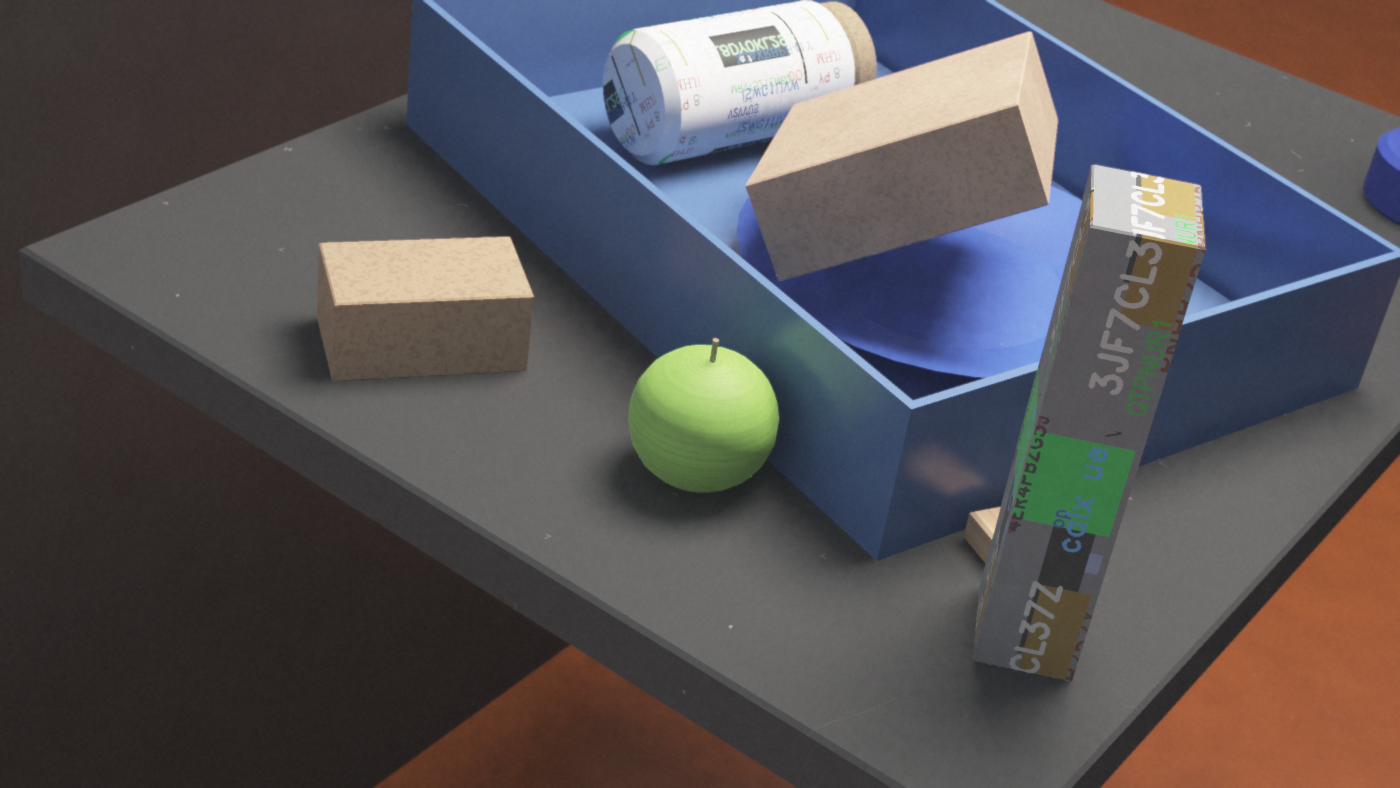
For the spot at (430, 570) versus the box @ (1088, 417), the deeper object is the spot at (430, 570).
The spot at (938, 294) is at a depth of 99.4 centimeters.
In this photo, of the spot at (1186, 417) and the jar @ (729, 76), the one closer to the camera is the spot at (1186, 417).
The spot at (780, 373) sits 85.2 centimeters from the camera.
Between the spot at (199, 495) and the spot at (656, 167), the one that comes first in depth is the spot at (656, 167).
